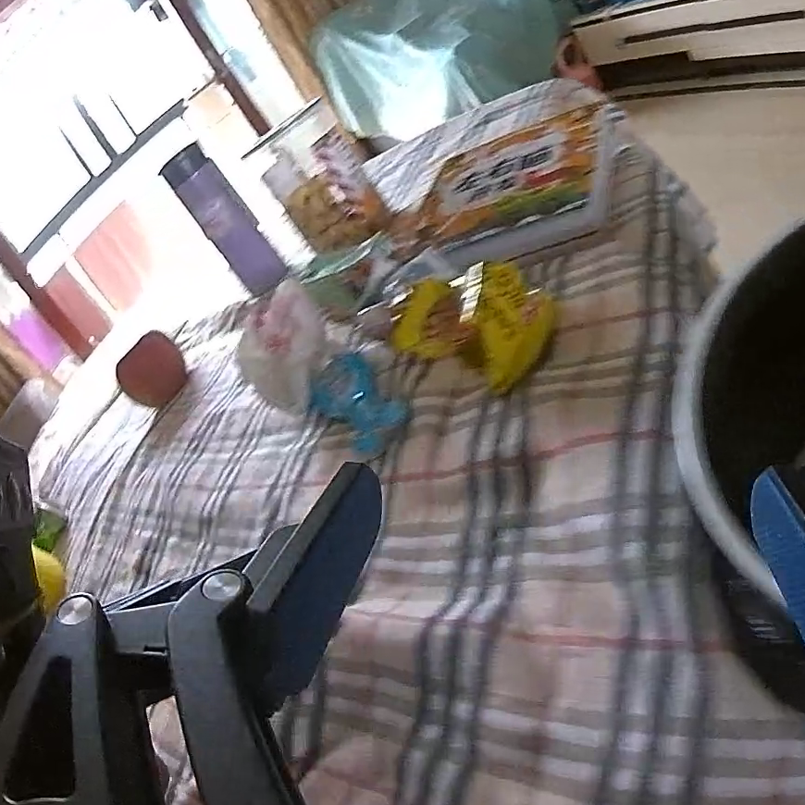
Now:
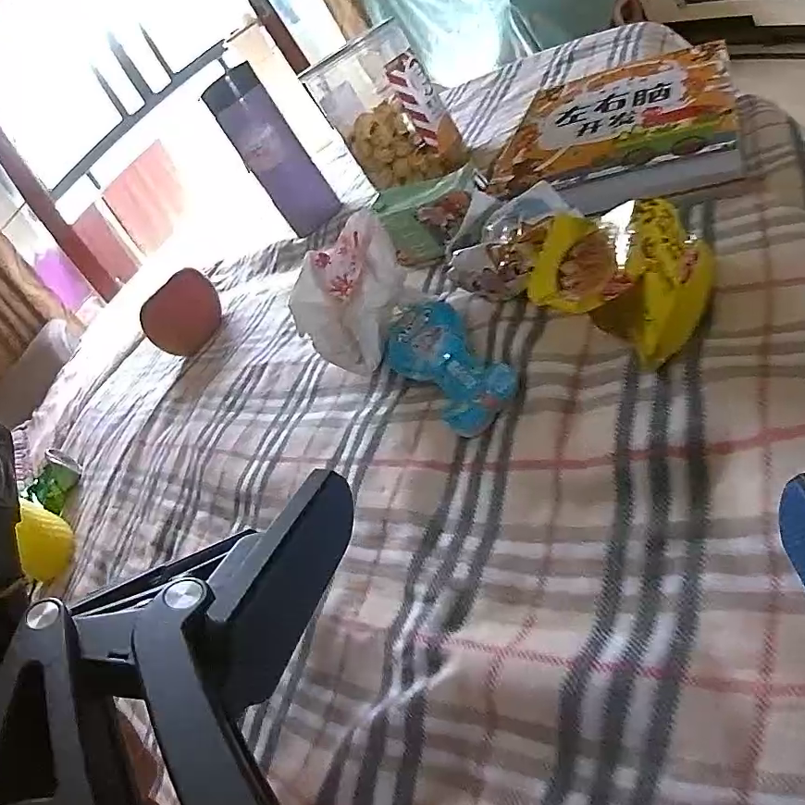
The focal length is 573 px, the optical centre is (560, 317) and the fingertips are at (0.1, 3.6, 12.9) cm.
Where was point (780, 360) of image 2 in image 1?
[592, 384]
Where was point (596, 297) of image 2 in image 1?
[451, 343]
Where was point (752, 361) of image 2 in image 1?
[571, 386]
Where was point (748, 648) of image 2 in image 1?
[548, 608]
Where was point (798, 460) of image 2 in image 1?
[591, 461]
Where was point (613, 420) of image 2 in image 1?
[469, 439]
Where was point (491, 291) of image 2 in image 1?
[391, 341]
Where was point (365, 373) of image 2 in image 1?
[299, 414]
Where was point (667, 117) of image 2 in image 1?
[542, 180]
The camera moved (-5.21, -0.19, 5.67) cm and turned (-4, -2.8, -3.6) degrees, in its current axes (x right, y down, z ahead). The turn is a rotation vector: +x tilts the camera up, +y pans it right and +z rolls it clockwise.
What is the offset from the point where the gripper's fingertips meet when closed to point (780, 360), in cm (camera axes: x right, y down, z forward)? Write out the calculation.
Same point in image 1: (592, 384)
Lens distortion: too large to triangulate
Depth ~ 18.4 cm
Right of the camera ~ 7.5 cm
Down from the camera ~ 1.5 cm
From the fingertips = (right, down, depth) - fingertips = (7.5, 1.5, 18.4) - (0.1, 3.6, 12.9) = (7.4, -2.1, 5.5) cm
Between the fingers? no
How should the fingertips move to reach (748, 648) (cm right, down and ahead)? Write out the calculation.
Same point in image 1: (548, 608)
Lens distortion: too large to triangulate
Depth ~ 13.2 cm
Right of the camera ~ 5.2 cm
Down from the camera ~ 9.1 cm
From the fingertips = (right, down, depth) - fingertips = (5.2, 9.1, 13.2) - (0.1, 3.6, 12.9) = (5.1, 5.5, 0.3) cm
Between the fingers? no
